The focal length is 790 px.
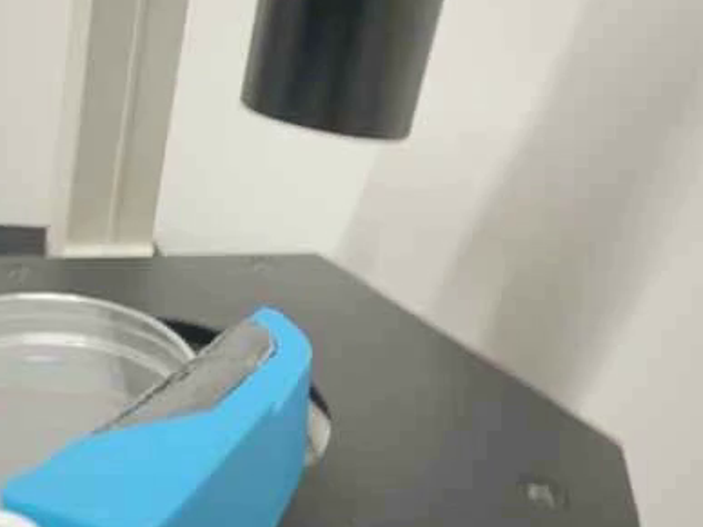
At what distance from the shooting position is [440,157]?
444mm

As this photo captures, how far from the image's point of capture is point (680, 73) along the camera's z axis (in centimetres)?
34.6

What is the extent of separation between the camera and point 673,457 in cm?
36.2

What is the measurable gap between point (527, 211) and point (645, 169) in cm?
6.2

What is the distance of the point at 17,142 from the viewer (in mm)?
807

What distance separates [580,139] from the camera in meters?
0.38

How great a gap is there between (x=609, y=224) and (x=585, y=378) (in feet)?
0.24

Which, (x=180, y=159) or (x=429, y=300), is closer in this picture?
(x=429, y=300)

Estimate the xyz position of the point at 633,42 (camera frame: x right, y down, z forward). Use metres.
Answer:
(0.121, -0.096, 0.359)

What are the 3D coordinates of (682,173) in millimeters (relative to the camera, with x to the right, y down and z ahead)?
(137, -38, 350)

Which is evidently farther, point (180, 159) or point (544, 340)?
point (180, 159)

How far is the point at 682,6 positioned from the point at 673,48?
0.054 ft

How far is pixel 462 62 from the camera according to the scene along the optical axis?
428 millimetres

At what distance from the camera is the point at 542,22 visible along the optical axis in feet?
1.28

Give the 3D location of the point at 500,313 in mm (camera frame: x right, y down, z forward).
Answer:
(76, 26, 421)

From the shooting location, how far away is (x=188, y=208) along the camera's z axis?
642mm

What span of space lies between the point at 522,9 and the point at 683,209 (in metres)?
0.12

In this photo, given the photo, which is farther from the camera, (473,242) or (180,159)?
(180,159)

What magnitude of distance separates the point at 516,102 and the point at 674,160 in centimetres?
8.5

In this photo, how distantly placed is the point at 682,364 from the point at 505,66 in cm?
16.3

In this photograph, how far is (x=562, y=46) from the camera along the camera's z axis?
384 millimetres
